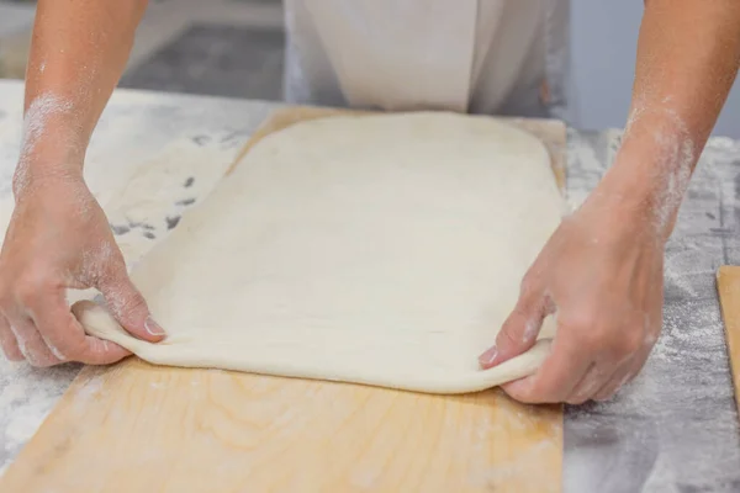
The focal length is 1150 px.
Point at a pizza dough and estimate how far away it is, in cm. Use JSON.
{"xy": [354, 254], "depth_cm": 88.7}
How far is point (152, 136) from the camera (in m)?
1.129
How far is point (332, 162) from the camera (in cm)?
103.5
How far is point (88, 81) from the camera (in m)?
0.884
